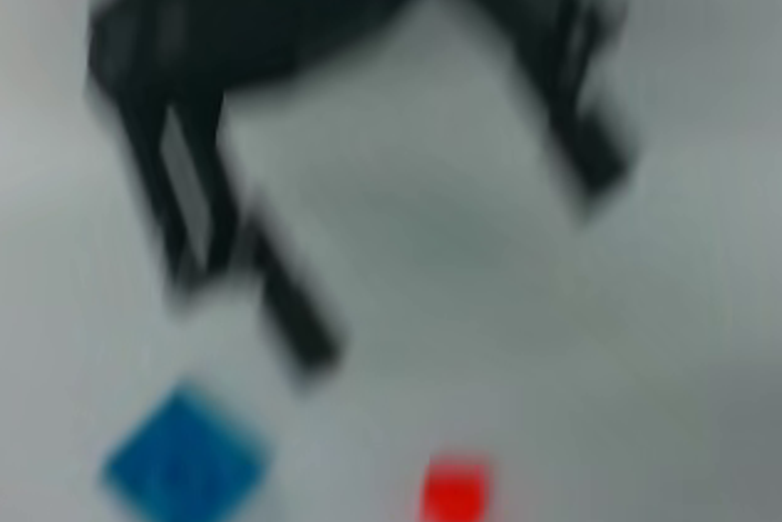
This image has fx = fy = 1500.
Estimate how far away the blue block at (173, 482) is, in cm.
39.0
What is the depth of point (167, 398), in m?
0.406
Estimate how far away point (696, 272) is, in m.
0.422
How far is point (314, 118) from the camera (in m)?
0.448
